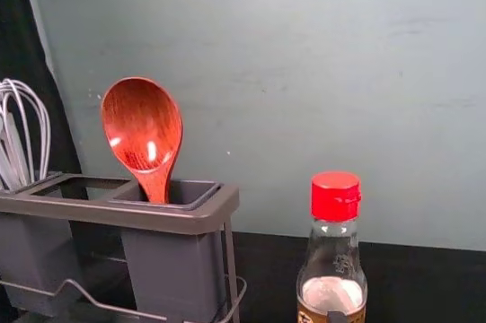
width (the red cap): 2.9 cm
deeper of the red cap and the spoon: The spoon
width (the spoon): 5.5 cm
